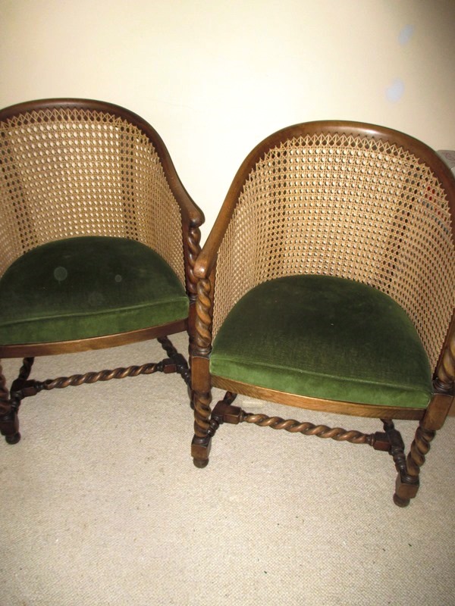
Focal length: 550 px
From the image, estimate how long the green velvet seat cushion at (324, 343) really is. Report lengths in m. Round it.
0.5 meters
Exceeds 0.02 meters in width: the barley twist front leg at (202, 376)?
yes
How far does the green velvet seat cushion at (324, 343) lie from the point of view of this shot? Report lengths in m. Round it.
1.3 meters
